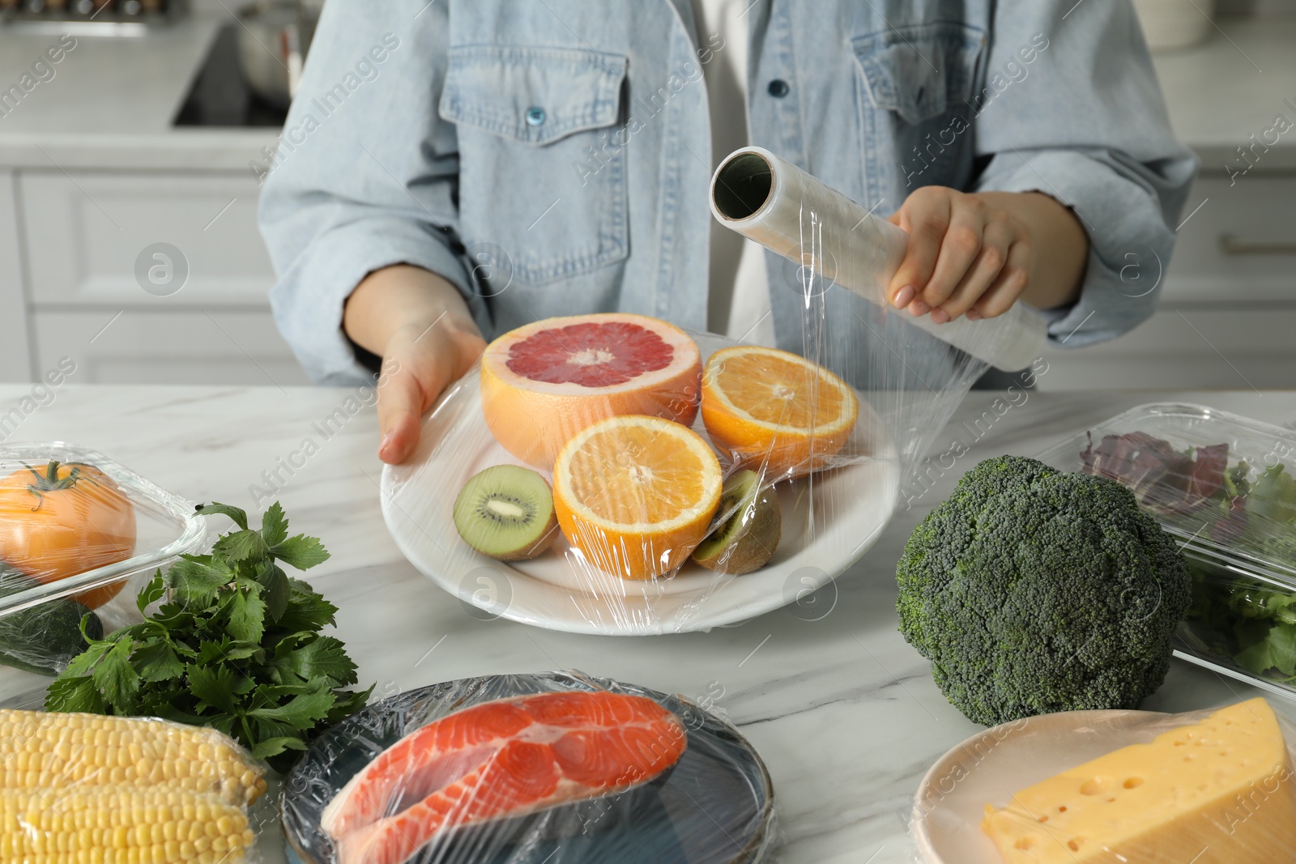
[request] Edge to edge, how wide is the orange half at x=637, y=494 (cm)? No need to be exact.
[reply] about 8 centimeters
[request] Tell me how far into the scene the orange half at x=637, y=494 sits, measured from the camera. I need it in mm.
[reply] about 794 millimeters
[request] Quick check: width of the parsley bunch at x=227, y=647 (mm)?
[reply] about 132 millimeters
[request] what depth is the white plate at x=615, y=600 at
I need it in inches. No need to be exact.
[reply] about 32 inches
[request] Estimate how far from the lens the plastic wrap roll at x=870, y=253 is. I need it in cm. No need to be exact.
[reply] about 82 centimeters
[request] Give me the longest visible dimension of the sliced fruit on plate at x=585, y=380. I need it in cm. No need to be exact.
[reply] about 11 centimeters
